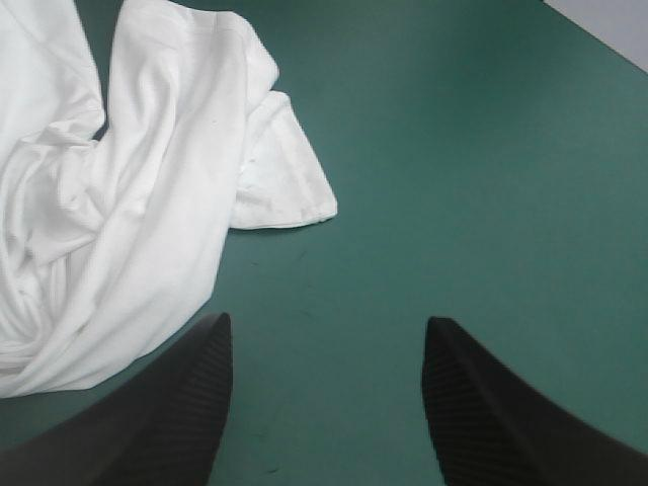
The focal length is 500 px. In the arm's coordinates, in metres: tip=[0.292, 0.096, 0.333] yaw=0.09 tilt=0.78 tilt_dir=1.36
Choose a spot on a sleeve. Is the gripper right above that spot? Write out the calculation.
Sleeve: at (289, 191)
Spot straight below the gripper: (218, 392)
Gap right in the image ~ 0.040 m
Gap up in the image ~ 0.151 m
Image right, in the arm's axes = (cos(yaw), sin(yaw)) = (cos(0.09), sin(0.09)) = (0.996, 0.090)
Image up, in the arm's axes = (-sin(yaw), cos(yaw)) = (-0.090, 0.996)
Move = gap right * image right + gap up * image up = 0.040 * (0.996, 0.090) + 0.151 * (-0.090, 0.996) = (0.026, 0.154) m
Target = tip + move = (0.292, 0.096) + (0.026, 0.154) = (0.318, 0.250) m
Distance to move = sqrt(0.026**2 + 0.154**2) = 0.156 m
Lined up (within 0.02 m)? 0.156 >= 0.02, so no
